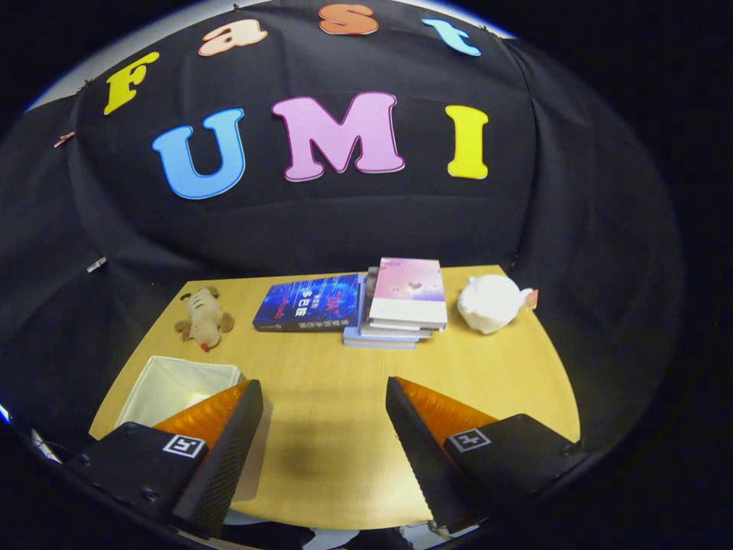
The small tan plush dog toy at pixel (204, 317) lies at roughly 22.3 inches from the camera.
Ranking the light wooden tabletop at pixel (326, 458) and the dark blue hardcover book at pixel (307, 303) by depth, the farther comes out as the dark blue hardcover book.
Comparing the small tag at pixel (532, 299) and the white fabric storage box at pixel (173, 386), the more distant object is the small tag.
The vector from the light wooden tabletop at pixel (326, 458) to the point at (373, 202) has a length of 30.1 inches.
The point at (182, 225) has a depth from the camera of 28.6 inches.
